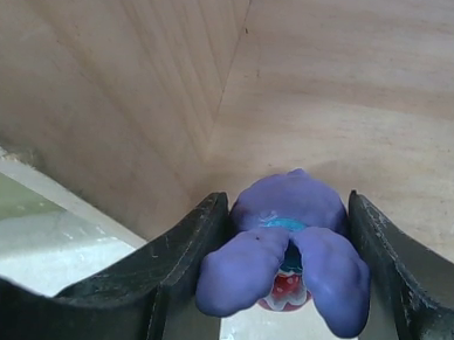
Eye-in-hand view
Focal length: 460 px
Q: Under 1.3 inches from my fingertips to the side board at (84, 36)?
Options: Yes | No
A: No
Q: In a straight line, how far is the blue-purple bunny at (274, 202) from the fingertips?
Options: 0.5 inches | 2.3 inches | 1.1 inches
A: 0.5 inches
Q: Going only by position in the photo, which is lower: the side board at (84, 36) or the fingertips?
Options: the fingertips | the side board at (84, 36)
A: the fingertips
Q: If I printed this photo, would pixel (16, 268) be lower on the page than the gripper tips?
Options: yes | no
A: yes
